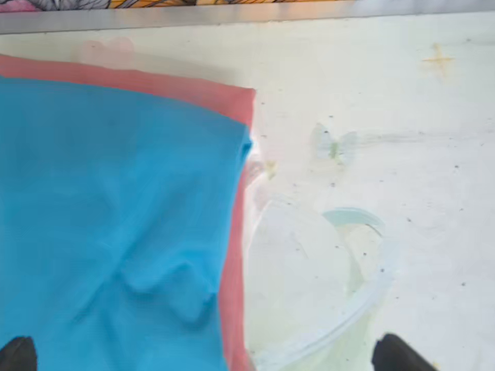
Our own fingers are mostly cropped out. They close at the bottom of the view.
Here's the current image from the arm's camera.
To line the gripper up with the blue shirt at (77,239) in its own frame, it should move 7.1 cm left and 3.9 cm down.
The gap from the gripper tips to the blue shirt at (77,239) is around 12.8 cm.
